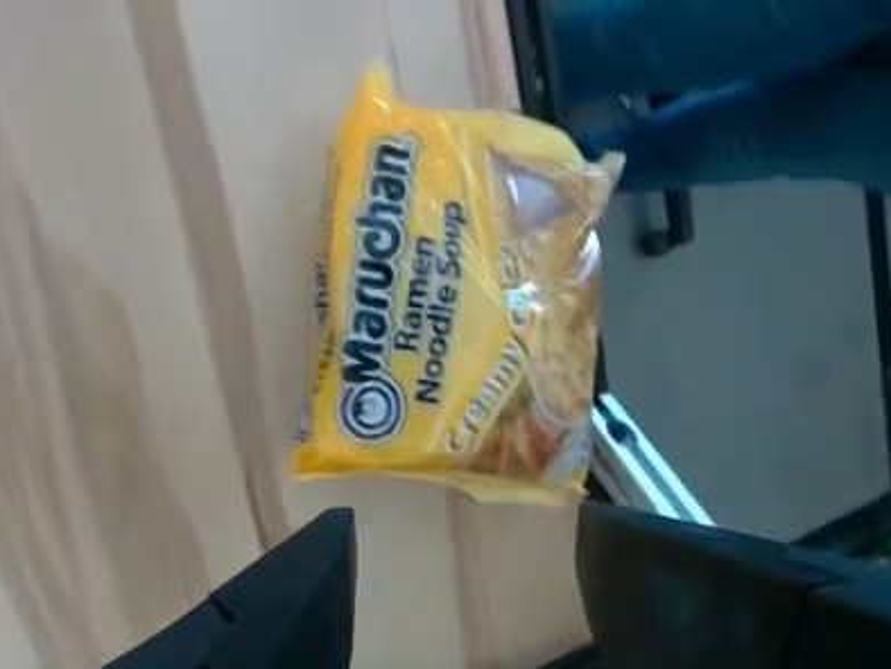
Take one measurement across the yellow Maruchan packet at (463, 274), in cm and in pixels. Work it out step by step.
Real size ≈ 13.1 cm
Opposite edges: (440, 479), (482, 111)
Size in pixels = √((482 − 440)² + (479 − 111)²) = 370 px
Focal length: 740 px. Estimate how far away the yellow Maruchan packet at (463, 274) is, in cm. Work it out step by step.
Depth = focal length × real size ÷ size in pixels = 740 × 13.1 ÷ 370 = 26.2 cm
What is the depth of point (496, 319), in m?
0.25
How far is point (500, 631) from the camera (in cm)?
30.5
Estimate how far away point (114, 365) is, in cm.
22.8
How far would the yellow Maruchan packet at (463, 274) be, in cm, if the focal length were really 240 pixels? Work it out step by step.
Depth = focal length × real size ÷ size in pixels = 240 × 13.1 ÷ 370 = 8.5 cm
